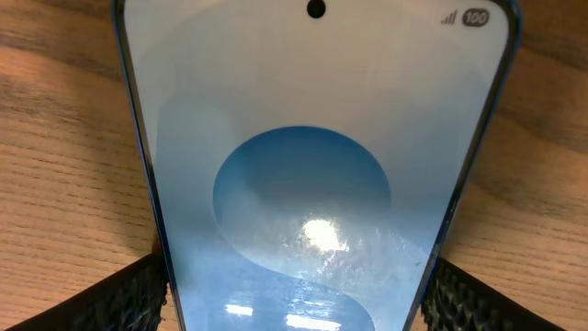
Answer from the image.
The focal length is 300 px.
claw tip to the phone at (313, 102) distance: 2.3 inches
